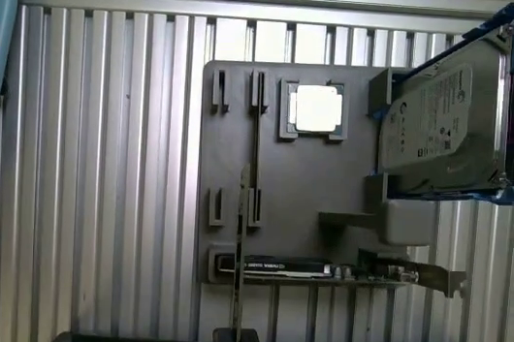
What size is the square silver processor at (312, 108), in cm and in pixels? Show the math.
Real span ≈ 4.9 cm
Endpoints: (289, 107), (341, 110)
Apparent span = √((341 − 289)² + (110 − 107)²) = 52 px
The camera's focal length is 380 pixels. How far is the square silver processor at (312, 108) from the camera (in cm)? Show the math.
Depth = focal length × real span ÷ apparent span = 380 × 4.9 ÷ 52 = 35.8 cm
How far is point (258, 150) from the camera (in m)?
0.365
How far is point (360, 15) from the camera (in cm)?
37.5
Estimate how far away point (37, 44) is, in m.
0.368
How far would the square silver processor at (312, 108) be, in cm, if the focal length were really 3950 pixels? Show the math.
Depth = focal length × real span ÷ apparent span = 3950 × 4.9 ÷ 52 = 372.2 cm
